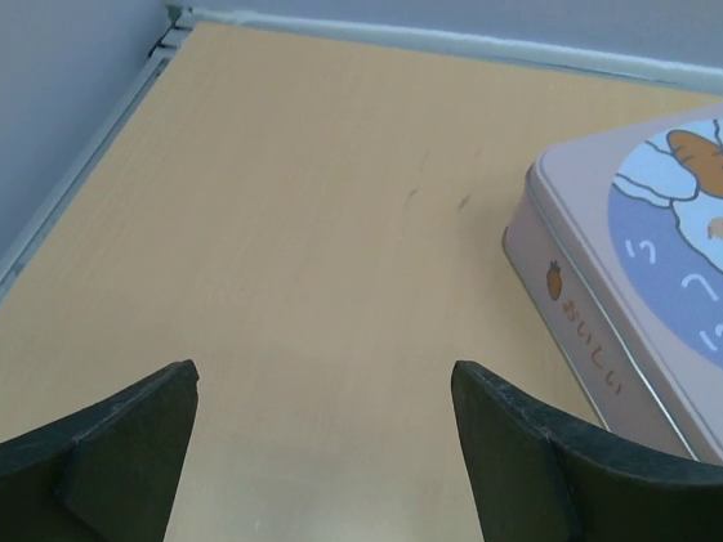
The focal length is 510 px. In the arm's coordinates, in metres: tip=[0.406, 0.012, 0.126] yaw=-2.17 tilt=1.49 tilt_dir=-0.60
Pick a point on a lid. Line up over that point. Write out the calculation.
Lid: pixel (645, 202)
Going straight down, the gripper lands at: (334, 479)
Error right in the picture ~ 0.148 m
Error up in the picture ~ 0.106 m
Picture right, in the arm's axes = (cos(yaw), sin(yaw)) = (cos(-2.17), sin(-2.17)) = (-0.564, -0.826)
Picture up, in the arm's axes = (-sin(yaw), cos(yaw)) = (0.826, -0.564)
Move = error right * picture right + error up * picture up = 0.148 * (-0.564, -0.826) + 0.106 * (0.826, -0.564) = (0.004, -0.182) m
Goal = tip + move = (0.406, 0.012) + (0.004, -0.182) = (0.410, -0.170) m
Length of the move = sqrt(0.004**2 + (-0.182)**2) = 0.182 m
Lined up to begin with (within 0.02 m)? 0.182 >= 0.02, so no
